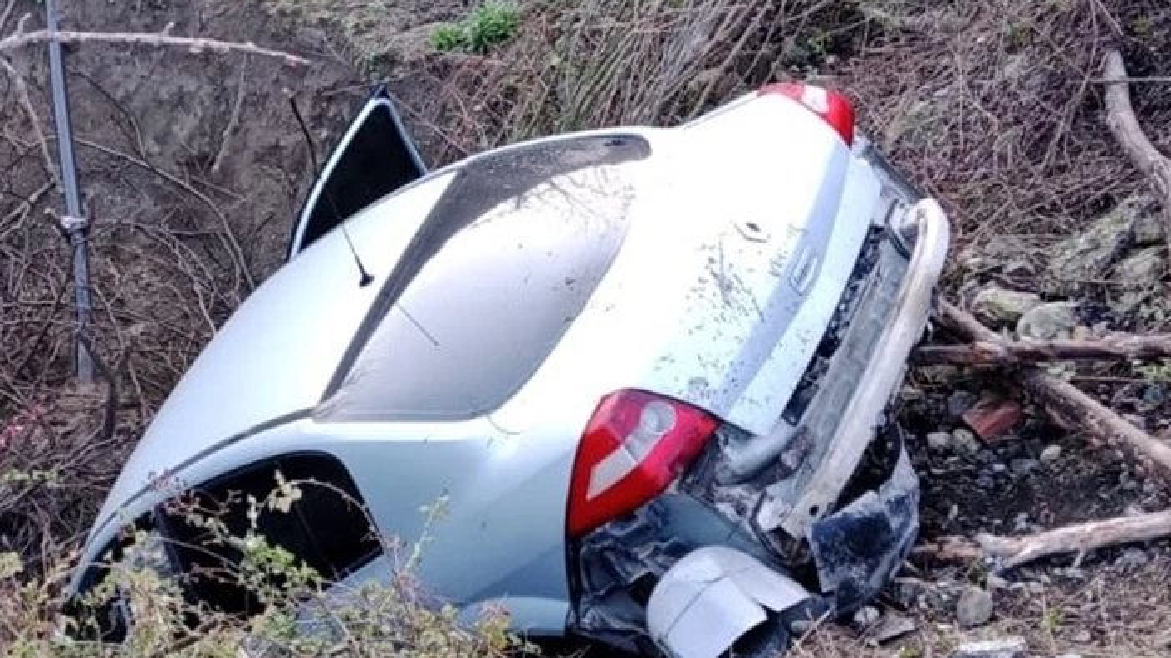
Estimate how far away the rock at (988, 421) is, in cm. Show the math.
Edge pixels: (961, 419), (1023, 419)
True size: about 16.5 cm
Size in the image = 1023 - 961 = 62 px
Focal length: about 1870 px
Depth = focal length * true size / size in the image = 1870 * 16.5 / 62 = 497.7 cm
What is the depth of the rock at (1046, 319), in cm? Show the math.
Edge pixels: (1016, 325), (1079, 319)
True size: about 17.6 cm
Size in the image = sqrt((1079 - 1016)^2 + (325 - 319)^2) = 63 px
Depth = focal length * true size / size in the image = 1870 * 17.6 / 63 = 522.4 cm
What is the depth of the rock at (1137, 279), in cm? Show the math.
Edge pixels: (1107, 301), (1165, 252)
True size: about 21.3 cm
Size in the image = sqrt((1165 - 1107)^2 + (301 - 252)^2) = 76 px
Depth = focal length * true size / size in the image = 1870 * 21.3 / 76 = 524.1 cm
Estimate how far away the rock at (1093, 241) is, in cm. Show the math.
Edge pixels: (1046, 273), (1148, 203)
True size: about 35.6 cm
Size in the image = sqrt((1148 - 1046)^2 + (273 - 203)^2) = 124 px
Depth = focal length * true size / size in the image = 1870 * 35.6 / 124 = 536.9 cm
